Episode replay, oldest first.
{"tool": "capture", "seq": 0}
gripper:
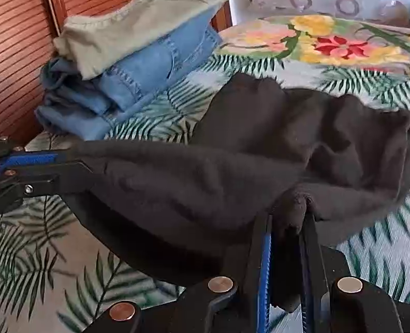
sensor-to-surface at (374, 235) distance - 20cm
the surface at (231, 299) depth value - 8cm
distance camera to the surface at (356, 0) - 170cm
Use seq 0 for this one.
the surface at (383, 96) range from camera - 32cm
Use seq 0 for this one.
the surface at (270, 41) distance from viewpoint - 122cm
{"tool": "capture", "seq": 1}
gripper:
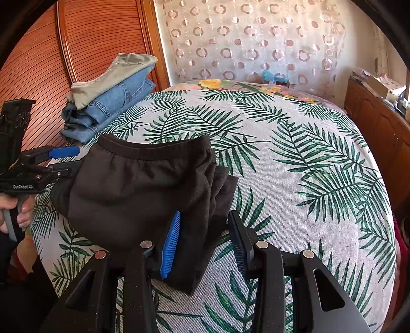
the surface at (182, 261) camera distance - 11cm
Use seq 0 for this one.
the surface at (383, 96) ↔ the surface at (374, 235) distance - 20cm
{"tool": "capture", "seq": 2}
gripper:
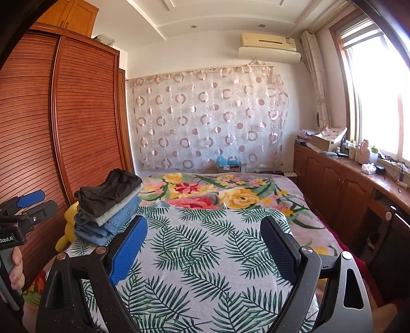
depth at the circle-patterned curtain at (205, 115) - 208cm
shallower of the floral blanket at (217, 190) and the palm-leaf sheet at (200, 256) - the palm-leaf sheet
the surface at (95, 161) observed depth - 102cm
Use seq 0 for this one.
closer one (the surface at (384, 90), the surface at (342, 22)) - the surface at (384, 90)
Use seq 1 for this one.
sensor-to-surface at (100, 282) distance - 5cm
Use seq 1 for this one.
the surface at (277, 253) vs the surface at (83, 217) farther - the surface at (83, 217)
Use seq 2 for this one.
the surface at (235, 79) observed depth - 183cm
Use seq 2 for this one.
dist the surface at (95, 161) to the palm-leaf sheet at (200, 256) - 106cm
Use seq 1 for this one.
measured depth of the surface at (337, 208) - 14cm
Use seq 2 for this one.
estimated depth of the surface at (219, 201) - 121cm
